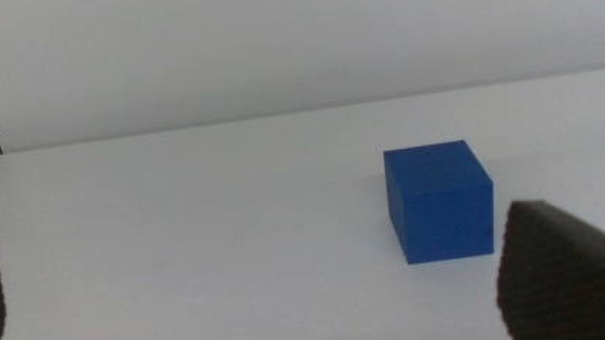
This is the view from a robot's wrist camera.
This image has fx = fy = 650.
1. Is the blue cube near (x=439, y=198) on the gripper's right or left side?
Easy: right.
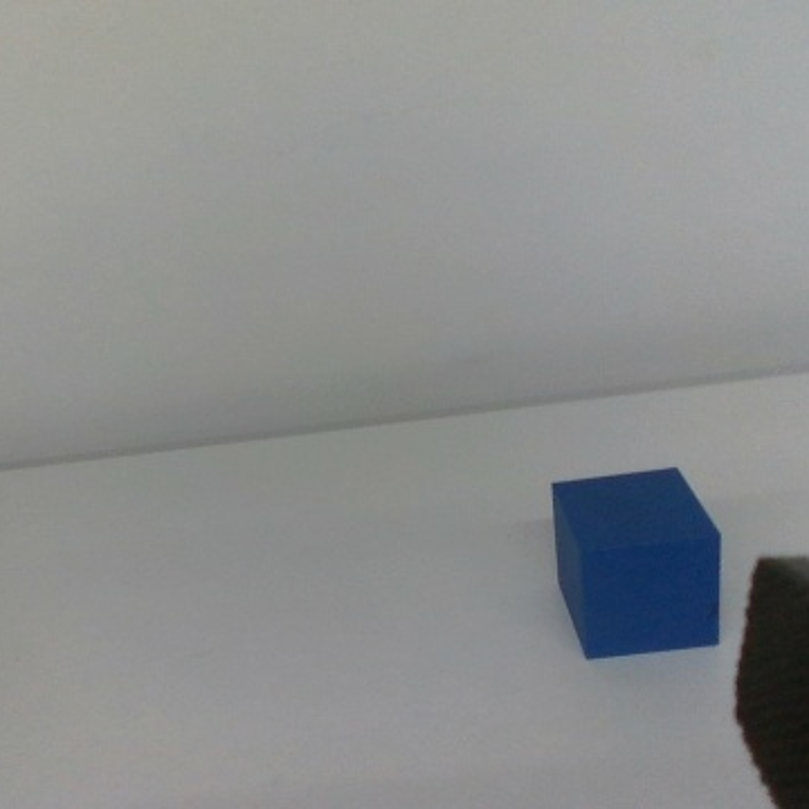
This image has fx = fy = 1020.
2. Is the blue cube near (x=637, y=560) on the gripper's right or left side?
Easy: right.
